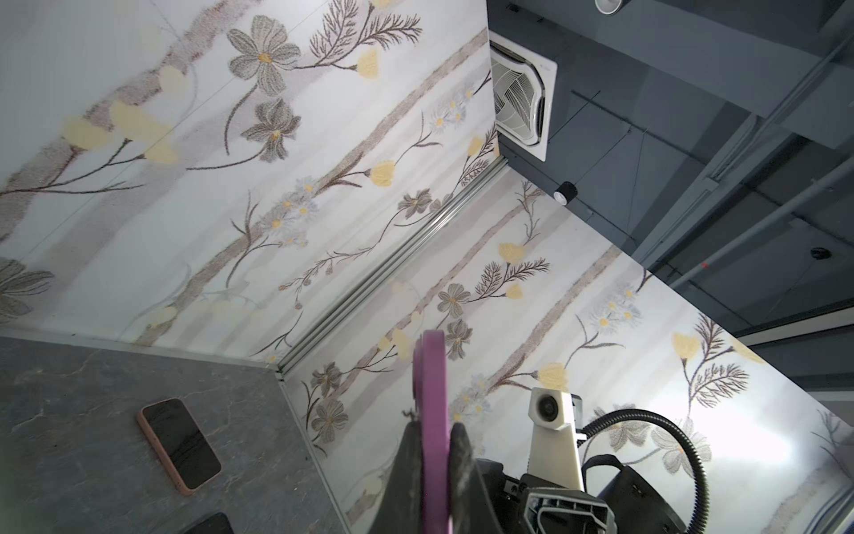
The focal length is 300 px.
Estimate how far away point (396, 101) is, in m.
0.638
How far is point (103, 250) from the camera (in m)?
0.457
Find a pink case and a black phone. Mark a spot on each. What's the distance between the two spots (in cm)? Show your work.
Pink case: at (185, 490), depth ~ 44.5 cm
Black phone: at (170, 429), depth ~ 48.5 cm
Gap in the image plane ~ 8.7 cm
Depth gap = 48.5 - 44.5 = 4.0 cm
Straight-line distance = sqrt(gap in the image plane**2 + depth gap**2) = sqrt(8.7**2 + 4.0**2) = 9.6 cm
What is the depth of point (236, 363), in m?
0.752
